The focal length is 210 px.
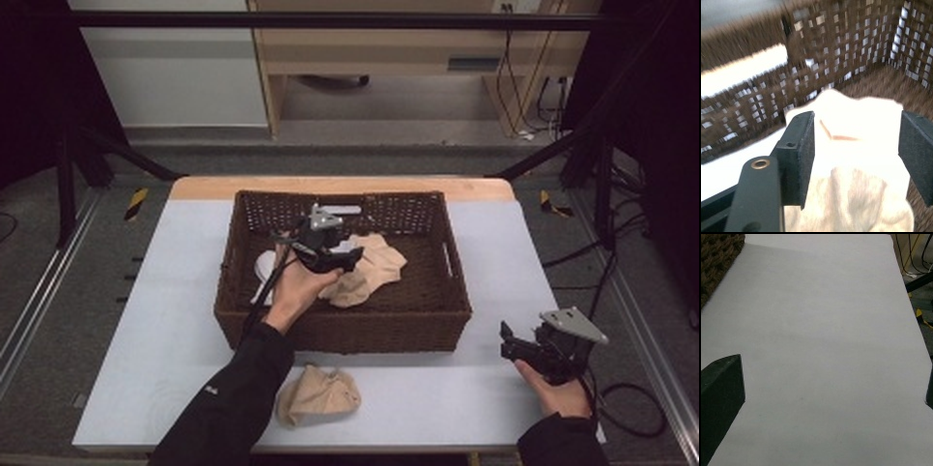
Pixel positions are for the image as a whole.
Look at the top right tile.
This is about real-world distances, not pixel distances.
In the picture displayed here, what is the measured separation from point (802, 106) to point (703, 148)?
0.10 m

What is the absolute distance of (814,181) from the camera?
0.535 feet

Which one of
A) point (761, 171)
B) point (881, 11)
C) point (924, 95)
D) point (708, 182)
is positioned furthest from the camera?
point (924, 95)

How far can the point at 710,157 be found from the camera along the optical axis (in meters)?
0.20

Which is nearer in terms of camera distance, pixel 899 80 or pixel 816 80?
pixel 816 80

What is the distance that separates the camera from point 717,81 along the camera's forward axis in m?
0.17

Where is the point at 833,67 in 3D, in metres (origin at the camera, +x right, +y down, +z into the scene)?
(0.019, -0.053, 0.229)

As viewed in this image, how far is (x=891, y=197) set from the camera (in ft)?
0.54

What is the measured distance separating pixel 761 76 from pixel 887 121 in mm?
126

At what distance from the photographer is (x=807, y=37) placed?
0.617ft

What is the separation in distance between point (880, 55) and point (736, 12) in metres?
1.65

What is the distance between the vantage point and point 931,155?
2.84 inches

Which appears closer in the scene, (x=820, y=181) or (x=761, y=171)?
(x=761, y=171)

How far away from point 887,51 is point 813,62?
11.9cm

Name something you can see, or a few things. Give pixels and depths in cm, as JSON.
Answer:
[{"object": "crumpled beige cloth", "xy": [858, 145], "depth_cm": 18.7}]

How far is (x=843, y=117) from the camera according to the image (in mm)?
211

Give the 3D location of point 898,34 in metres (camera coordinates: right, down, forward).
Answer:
(0.101, -0.101, 0.251)

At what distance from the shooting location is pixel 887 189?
0.17 m
